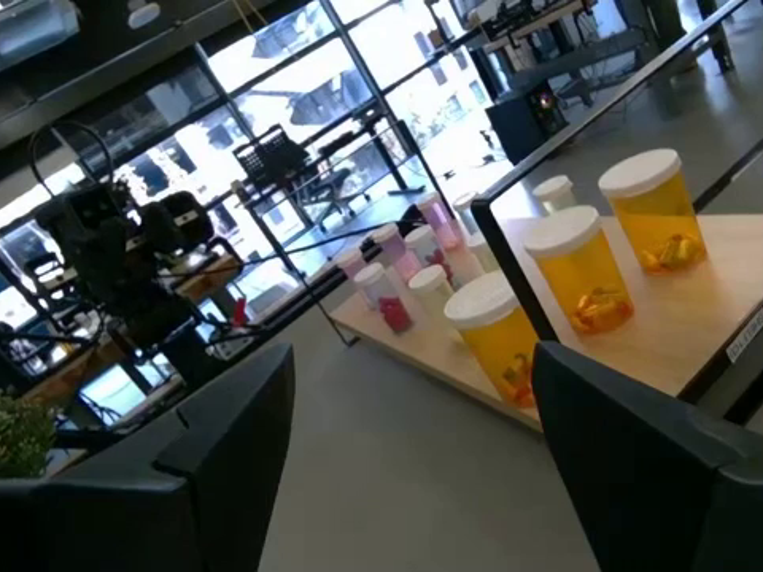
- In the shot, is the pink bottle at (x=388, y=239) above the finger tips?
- Yes.
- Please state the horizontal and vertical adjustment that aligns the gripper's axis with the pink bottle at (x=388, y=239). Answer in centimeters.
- Shift 0.1 cm to the left and 5.5 cm down.
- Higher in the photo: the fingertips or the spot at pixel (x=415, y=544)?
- The fingertips are higher in the photo.
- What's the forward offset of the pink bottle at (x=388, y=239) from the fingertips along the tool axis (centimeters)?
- Looks like 30.4 cm.
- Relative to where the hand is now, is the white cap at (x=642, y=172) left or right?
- The answer is right.
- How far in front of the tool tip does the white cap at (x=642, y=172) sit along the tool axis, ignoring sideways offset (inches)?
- About 8.3 in along the axis.
